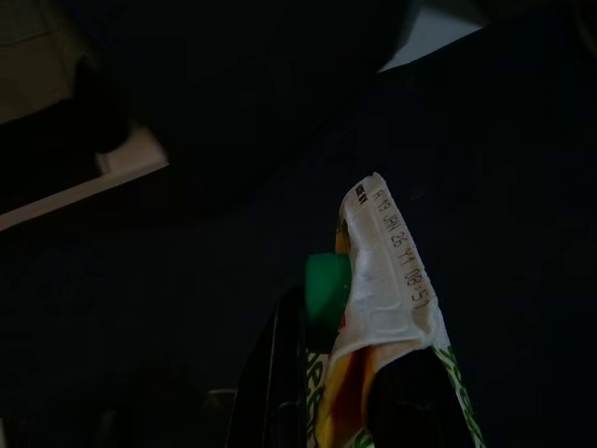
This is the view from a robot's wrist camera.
Does the carton at pixel (388,308) fall at a range of less than 3.5 cm from the camera? (Y/N)
N
Does the surface at (435,39) fall at a range of less than 50 cm from the camera? (Y/N)
N
Does the surface at (27,101) fall at a range of less than 130 cm from the camera? (Y/N)
Y
